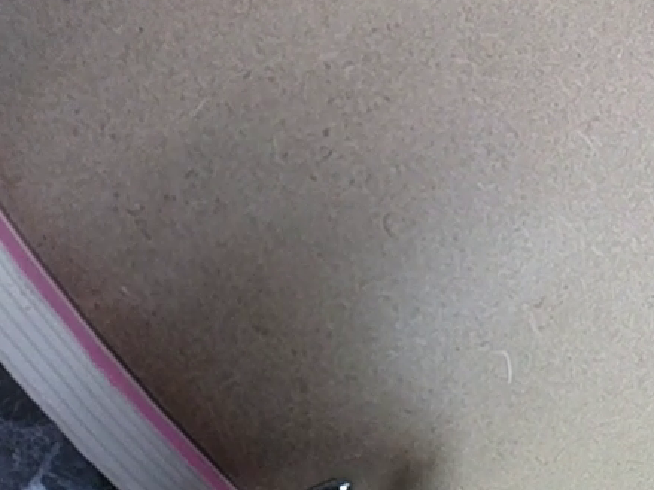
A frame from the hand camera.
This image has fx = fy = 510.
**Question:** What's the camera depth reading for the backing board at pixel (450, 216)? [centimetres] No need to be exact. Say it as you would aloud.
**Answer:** Ten centimetres.

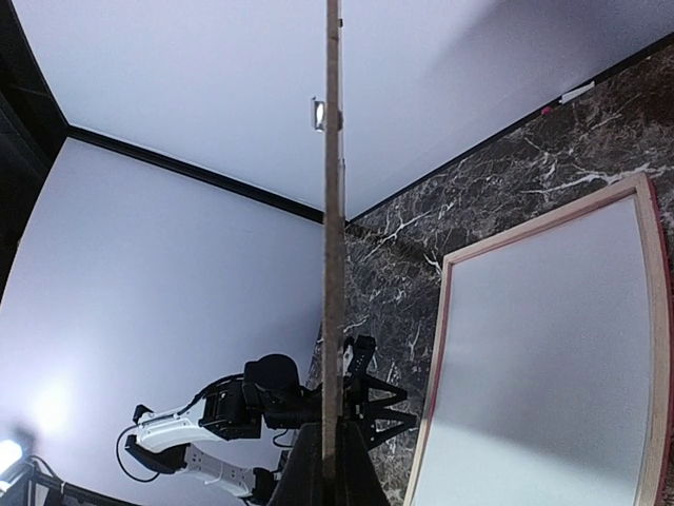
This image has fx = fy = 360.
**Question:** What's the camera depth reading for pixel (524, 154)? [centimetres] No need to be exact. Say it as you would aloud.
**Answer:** Forty-five centimetres.

